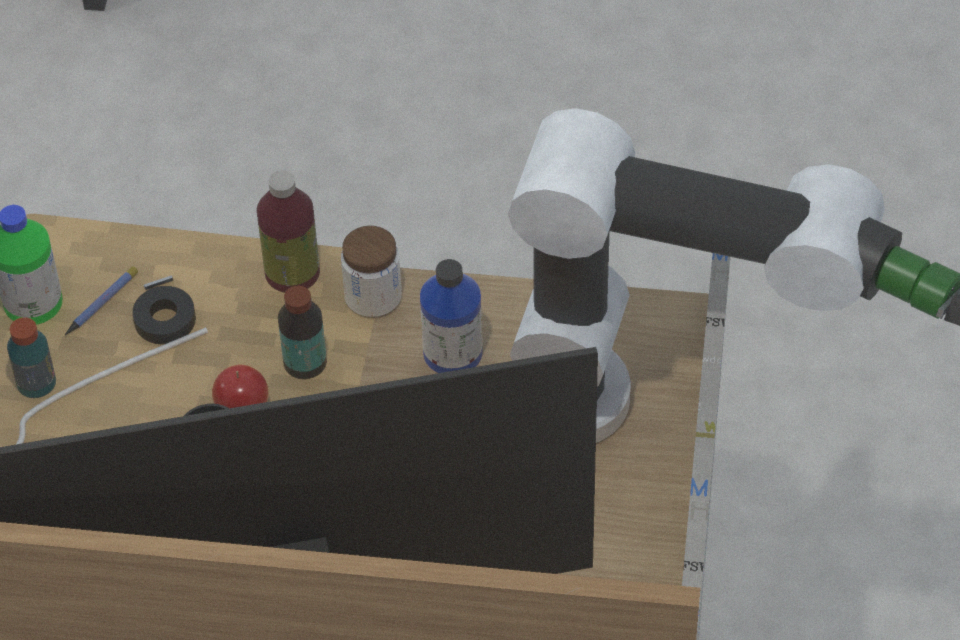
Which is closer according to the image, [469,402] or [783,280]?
[469,402]

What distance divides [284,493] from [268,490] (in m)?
0.017

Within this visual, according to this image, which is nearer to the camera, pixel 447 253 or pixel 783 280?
pixel 783 280

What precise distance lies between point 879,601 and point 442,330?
1.148 m

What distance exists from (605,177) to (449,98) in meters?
1.819

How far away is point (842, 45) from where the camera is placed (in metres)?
4.651

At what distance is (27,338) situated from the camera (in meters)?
3.081

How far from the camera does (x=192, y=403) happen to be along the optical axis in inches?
123.88

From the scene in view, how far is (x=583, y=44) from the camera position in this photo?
4664 mm

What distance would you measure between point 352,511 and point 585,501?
9.34 inches

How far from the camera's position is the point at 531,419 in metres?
2.612

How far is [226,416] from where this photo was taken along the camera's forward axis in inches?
99.04

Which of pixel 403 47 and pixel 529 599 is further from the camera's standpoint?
pixel 403 47

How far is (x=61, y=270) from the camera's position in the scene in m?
3.269

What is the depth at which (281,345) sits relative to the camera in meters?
3.140

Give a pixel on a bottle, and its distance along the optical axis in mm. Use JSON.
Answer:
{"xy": [301, 334], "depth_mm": 3098}

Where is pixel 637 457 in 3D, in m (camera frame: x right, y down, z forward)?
(0.176, 0.154, 3.089)

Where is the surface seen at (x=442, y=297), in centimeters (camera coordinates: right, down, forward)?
(-4.2, -2.5, 307.4)
